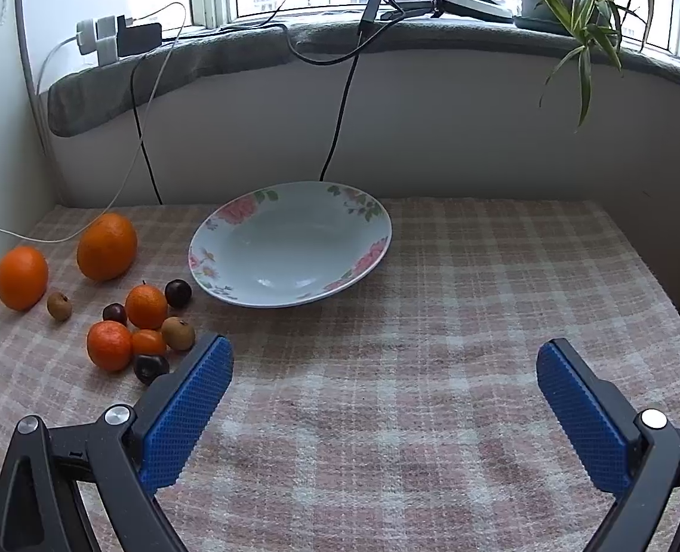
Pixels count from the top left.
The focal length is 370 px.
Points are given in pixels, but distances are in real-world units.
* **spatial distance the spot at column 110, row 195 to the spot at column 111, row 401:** 14.3 inches
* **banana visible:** No
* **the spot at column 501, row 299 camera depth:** 11.4 inches
